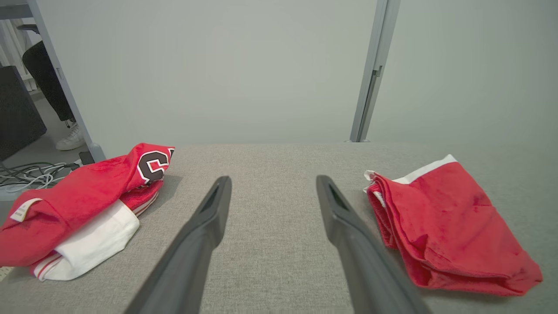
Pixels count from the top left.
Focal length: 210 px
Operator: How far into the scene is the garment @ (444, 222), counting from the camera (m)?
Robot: 0.225 metres
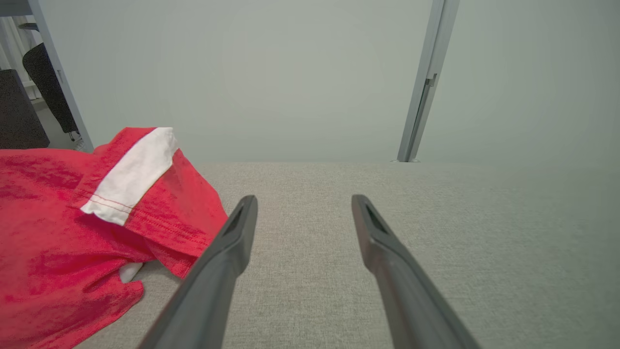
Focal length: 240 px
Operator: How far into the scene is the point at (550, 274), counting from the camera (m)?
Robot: 0.228 metres
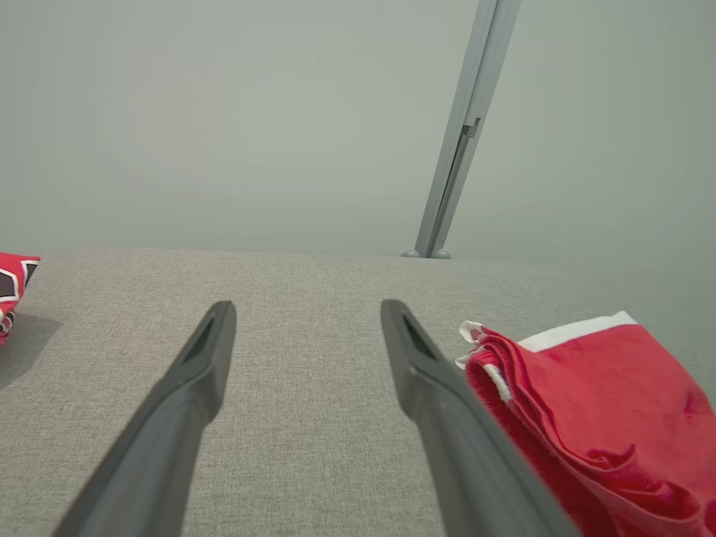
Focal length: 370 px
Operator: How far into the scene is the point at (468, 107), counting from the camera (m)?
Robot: 0.673 metres
